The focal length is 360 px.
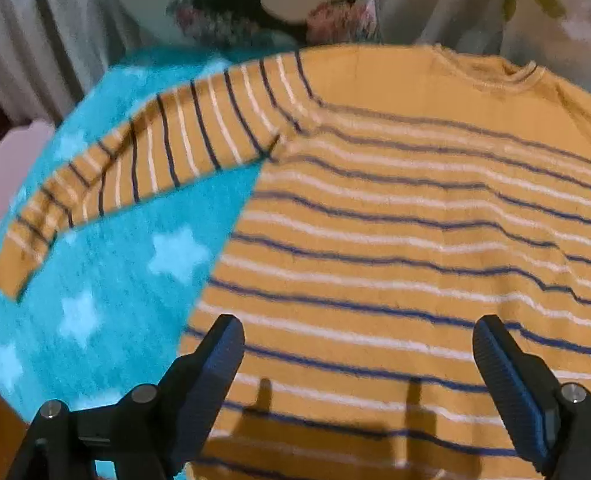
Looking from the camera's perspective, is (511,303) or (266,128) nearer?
(511,303)

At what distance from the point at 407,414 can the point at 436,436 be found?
2.3cm

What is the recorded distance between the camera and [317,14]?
1.178 feet

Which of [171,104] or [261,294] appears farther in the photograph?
[171,104]

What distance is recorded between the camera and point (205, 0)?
0.341 metres

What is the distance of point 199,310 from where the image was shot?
0.244 meters

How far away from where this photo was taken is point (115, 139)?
339 millimetres

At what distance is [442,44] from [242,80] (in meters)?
0.278

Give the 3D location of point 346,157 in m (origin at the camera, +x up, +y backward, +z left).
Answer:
(0.072, -0.305, -0.044)

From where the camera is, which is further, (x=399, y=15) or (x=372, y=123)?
(x=399, y=15)

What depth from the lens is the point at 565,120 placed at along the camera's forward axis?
29.7 centimetres

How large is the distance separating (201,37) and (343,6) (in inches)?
7.43

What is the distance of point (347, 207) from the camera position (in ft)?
0.913

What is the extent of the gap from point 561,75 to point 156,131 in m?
0.494

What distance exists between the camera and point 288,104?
0.354m

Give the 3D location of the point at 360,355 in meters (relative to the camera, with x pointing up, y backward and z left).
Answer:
(-0.071, -0.210, -0.038)

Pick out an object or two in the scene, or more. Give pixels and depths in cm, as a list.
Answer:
- turquoise star blanket (118, 287): 27.9 cm
- orange sweater (440, 240): 24.6 cm

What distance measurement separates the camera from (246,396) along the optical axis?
21.3cm
